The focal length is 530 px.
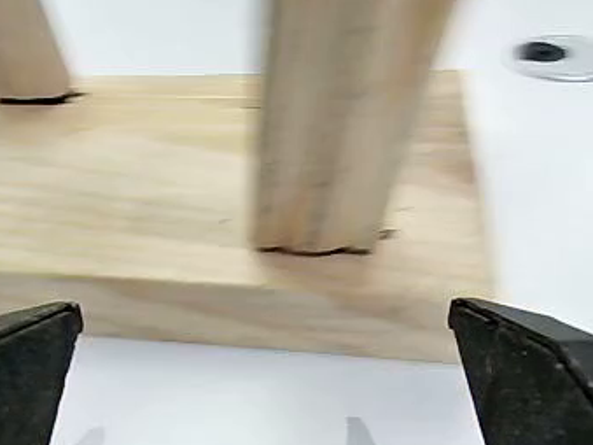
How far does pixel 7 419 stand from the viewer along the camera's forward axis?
7.1 centimetres

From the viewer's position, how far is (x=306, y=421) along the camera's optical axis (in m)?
0.136

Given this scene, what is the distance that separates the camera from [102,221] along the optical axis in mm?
172

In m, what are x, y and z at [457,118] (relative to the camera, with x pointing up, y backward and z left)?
(0.039, -0.219, -0.062)

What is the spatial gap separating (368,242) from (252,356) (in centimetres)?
4.7

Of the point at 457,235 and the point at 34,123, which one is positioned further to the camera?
the point at 34,123

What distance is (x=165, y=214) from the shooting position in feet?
0.567

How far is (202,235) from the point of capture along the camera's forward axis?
0.163 meters

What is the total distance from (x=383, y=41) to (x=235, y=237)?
7.1 cm

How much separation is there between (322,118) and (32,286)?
0.331 ft

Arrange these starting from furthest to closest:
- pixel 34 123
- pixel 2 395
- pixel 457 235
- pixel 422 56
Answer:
pixel 34 123 → pixel 457 235 → pixel 422 56 → pixel 2 395

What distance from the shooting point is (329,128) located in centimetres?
13.0

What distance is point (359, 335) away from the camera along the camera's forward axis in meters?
0.149

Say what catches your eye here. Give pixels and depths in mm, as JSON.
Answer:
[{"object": "small round grommet", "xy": [565, 56], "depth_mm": 308}]

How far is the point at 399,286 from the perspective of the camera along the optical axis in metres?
0.145

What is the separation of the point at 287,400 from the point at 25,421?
7.9 cm

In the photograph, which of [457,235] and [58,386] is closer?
[58,386]

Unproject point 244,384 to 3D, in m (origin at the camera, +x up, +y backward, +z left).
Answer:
(-0.046, -0.146, 0.015)
